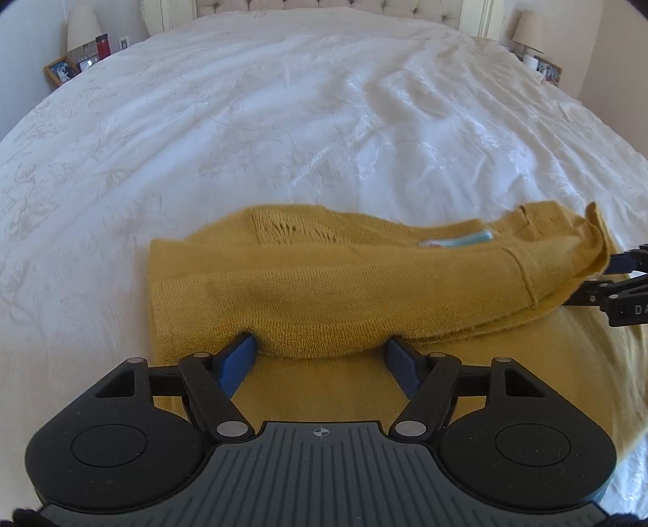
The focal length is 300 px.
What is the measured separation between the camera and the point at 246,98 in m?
0.336

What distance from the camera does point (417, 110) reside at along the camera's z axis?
0.336 meters

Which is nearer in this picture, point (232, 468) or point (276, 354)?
point (232, 468)

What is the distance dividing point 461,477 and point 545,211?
29.0cm

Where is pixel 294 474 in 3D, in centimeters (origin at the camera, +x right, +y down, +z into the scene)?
(-0.5, 3.9, 4.8)

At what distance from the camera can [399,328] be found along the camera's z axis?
0.144 m

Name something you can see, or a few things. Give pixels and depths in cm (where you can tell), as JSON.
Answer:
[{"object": "mustard-yellow knitted sweater", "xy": [364, 292], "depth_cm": 14.8}, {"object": "lamp", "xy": [82, 26]}, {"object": "white embroidered bedspread", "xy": [283, 121], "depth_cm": 29.6}]

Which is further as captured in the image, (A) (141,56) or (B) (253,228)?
(A) (141,56)

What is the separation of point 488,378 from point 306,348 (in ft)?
0.280

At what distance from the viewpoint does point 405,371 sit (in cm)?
11.0

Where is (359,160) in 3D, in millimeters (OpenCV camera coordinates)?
(35, -99, 258)

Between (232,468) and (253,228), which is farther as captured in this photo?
(253,228)

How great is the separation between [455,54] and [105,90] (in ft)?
3.065

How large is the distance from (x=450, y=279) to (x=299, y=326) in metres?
0.086

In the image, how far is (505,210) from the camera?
23.5cm

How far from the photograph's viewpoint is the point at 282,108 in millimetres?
321

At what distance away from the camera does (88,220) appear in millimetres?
197

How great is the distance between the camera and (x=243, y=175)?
9.19 inches
